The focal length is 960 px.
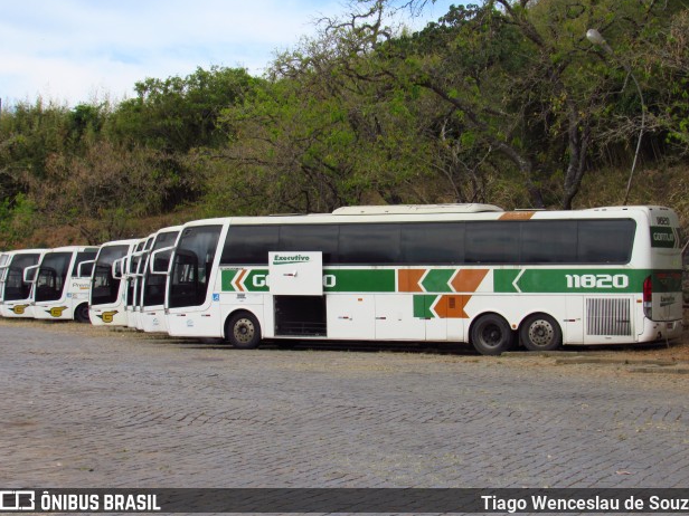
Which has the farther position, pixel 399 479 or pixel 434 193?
pixel 434 193

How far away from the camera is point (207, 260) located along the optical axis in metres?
24.5

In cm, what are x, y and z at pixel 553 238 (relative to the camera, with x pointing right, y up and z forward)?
(461, 43, 2126)

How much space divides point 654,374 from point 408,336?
7217mm

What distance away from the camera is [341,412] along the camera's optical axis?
1215 centimetres

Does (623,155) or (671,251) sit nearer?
(671,251)

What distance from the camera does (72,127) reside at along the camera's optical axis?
63.5 meters

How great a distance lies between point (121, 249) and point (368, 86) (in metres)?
12.5

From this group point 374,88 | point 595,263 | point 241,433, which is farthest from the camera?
point 374,88

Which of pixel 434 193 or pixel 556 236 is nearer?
pixel 556 236

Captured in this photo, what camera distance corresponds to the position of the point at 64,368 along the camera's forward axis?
1748 cm

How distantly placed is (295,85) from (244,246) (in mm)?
6101

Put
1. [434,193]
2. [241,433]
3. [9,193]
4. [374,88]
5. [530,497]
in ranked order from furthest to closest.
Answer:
[9,193] > [434,193] > [374,88] > [241,433] > [530,497]

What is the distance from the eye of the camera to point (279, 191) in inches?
1292

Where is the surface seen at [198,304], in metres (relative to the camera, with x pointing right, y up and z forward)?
(-3.72, -1.18, 24.57)

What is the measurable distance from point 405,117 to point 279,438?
18.7 metres

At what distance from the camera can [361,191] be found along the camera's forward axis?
3198cm

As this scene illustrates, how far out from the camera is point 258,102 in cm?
3247

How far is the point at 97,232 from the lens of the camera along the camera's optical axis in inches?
1956

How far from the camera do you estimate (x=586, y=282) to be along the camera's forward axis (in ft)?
68.1

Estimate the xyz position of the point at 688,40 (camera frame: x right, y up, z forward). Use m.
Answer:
(7.01, 4.43, 19.57)

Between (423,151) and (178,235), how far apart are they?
7.54 metres

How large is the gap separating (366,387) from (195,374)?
3.37 metres
